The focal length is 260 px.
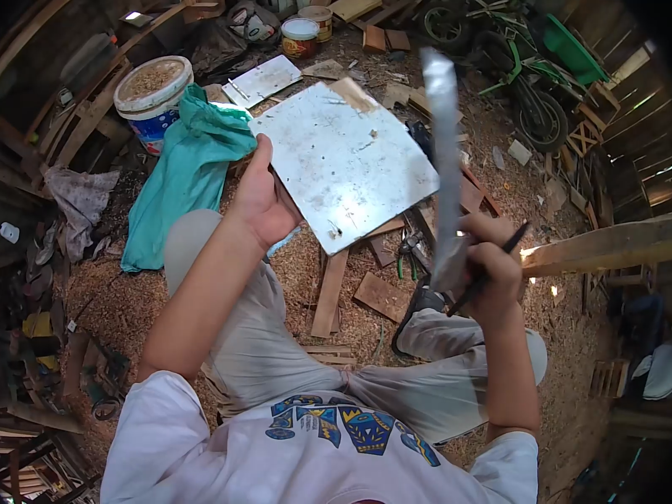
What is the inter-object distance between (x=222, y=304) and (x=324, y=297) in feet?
1.673

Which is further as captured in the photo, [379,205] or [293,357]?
[293,357]

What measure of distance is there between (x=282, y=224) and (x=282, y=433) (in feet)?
0.812

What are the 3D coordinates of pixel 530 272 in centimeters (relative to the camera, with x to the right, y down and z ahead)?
(71.9, 6.7, 74.7)

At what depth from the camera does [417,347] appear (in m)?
0.683

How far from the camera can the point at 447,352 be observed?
21.38 inches

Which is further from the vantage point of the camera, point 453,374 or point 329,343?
point 329,343

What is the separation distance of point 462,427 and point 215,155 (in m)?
0.887

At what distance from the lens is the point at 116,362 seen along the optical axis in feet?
2.026

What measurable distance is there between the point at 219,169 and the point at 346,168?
0.545 meters

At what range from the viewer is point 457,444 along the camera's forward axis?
0.694 meters

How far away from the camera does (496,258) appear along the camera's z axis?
0.172 meters

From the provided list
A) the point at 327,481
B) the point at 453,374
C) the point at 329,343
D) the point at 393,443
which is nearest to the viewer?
the point at 327,481

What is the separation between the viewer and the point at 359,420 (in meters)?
0.287

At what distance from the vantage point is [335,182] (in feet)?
0.991

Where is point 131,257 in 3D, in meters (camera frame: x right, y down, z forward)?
(-0.676, 0.012, 0.657)

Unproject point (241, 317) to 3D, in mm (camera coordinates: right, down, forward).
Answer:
(-138, 96, 353)

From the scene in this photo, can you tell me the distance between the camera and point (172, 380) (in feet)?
0.708

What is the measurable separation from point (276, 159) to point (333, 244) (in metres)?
0.132

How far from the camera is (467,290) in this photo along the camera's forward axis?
0.227m

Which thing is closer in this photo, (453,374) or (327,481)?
(327,481)

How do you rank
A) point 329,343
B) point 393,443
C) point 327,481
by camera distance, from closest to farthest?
point 327,481 → point 393,443 → point 329,343

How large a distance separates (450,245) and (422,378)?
0.352m
